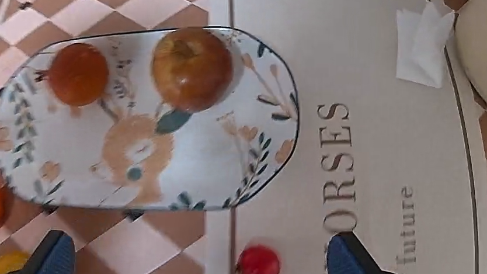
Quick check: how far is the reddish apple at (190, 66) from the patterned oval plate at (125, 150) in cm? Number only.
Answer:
9.5
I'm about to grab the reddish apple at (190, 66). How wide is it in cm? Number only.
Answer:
6.1
